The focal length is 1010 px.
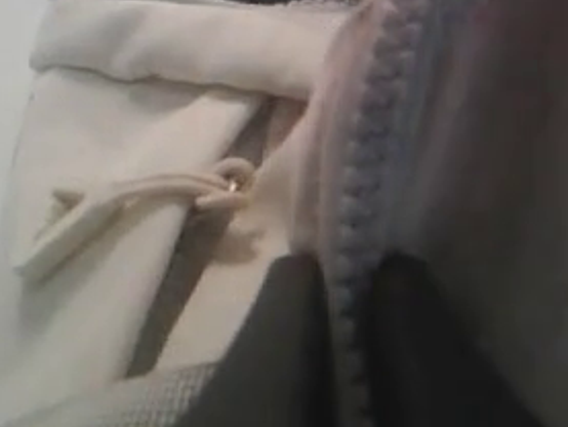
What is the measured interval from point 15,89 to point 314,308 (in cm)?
16.9

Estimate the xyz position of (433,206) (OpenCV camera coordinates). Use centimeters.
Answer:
(1.9, -0.1, 12.7)

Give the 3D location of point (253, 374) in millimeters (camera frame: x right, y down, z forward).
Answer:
(-3, 14, 94)

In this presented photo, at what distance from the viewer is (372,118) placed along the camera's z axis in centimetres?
10.9

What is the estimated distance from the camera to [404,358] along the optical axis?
94 millimetres

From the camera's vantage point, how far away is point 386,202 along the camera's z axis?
0.368 feet

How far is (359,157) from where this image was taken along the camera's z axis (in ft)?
0.361

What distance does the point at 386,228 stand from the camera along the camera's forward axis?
0.372ft

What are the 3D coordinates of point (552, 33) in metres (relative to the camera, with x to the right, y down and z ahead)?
(0.036, -0.024, 0.134)

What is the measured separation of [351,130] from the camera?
0.110 m

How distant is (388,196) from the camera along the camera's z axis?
0.369ft

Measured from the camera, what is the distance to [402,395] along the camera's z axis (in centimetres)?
8.9

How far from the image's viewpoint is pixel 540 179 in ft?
0.455
